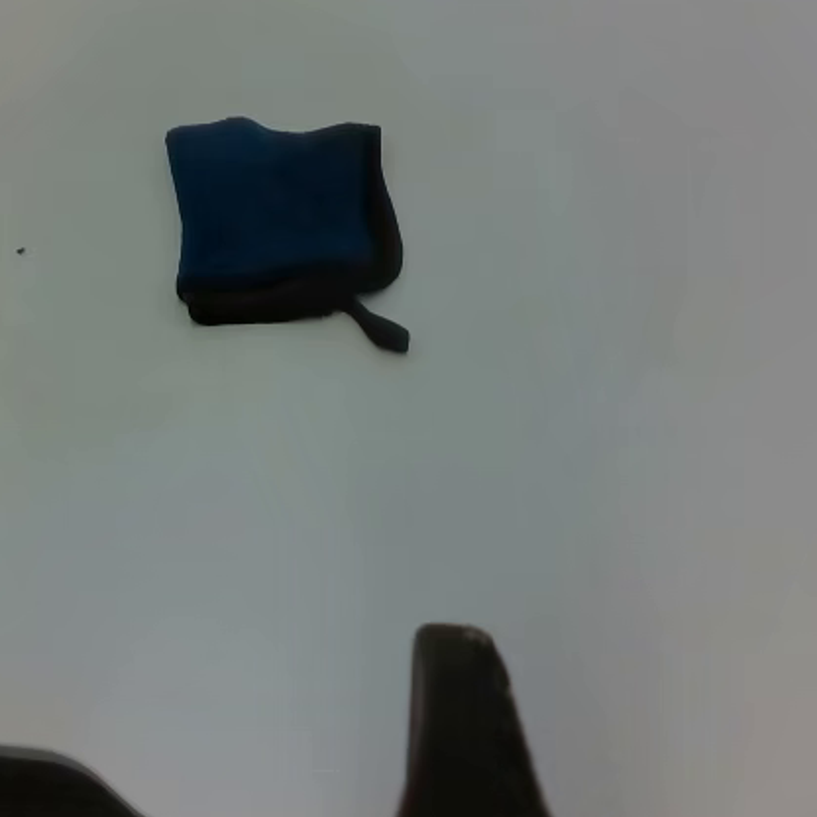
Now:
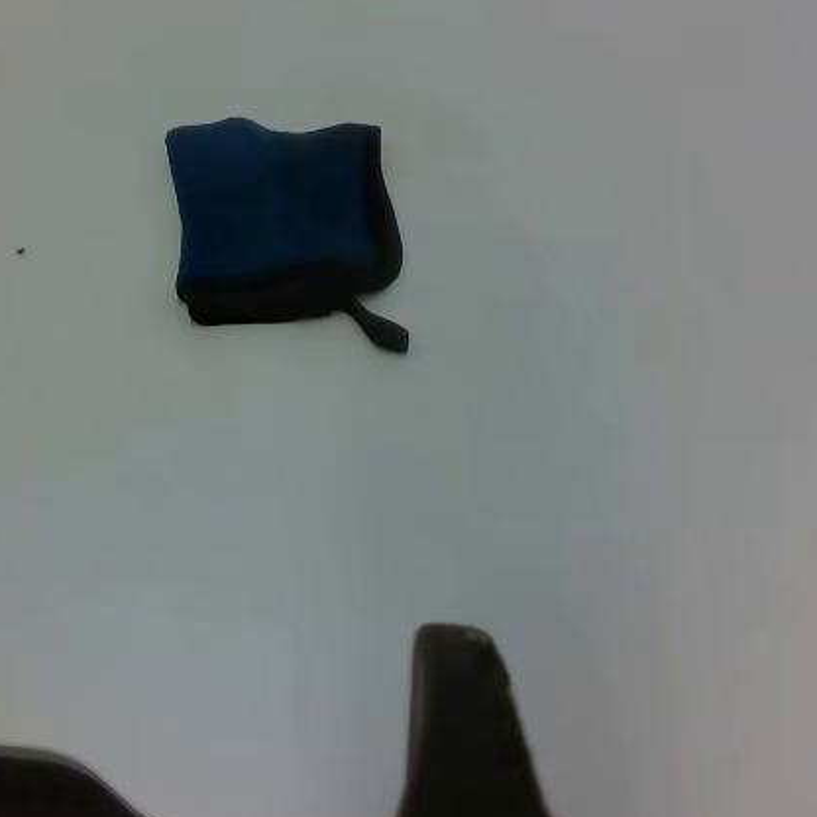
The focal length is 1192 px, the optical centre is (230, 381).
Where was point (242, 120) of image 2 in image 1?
[242, 120]
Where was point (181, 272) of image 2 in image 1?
[181, 271]
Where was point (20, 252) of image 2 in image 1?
[19, 251]
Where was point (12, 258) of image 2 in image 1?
[11, 257]
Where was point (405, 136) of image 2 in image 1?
[405, 136]
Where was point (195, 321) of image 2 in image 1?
[195, 320]
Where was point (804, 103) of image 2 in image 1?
[803, 103]
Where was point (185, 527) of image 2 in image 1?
[185, 526]
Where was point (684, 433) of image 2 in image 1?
[684, 433]
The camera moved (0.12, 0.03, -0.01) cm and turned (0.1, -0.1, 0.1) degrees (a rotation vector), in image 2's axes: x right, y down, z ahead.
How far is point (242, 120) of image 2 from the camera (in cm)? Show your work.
Same point in image 1: (242, 120)
Lens distortion: small
With the camera's turn undone = (242, 120) rotated by (-0.1, 0.1, -0.1) degrees = (244, 122)
Shift in x = 244 − 242 = 2 px, too small to triangulate
Depth ≈ 62.8 cm
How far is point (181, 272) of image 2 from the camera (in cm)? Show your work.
Same point in image 1: (181, 271)
Lens distortion: small
With the camera's turn undone = (181, 271) rotated by (-0.1, 0.1, -0.1) degrees = (183, 273)
Shift in x = 183 − 181 = 2 px, too small to triangulate
Depth ≈ 57.2 cm
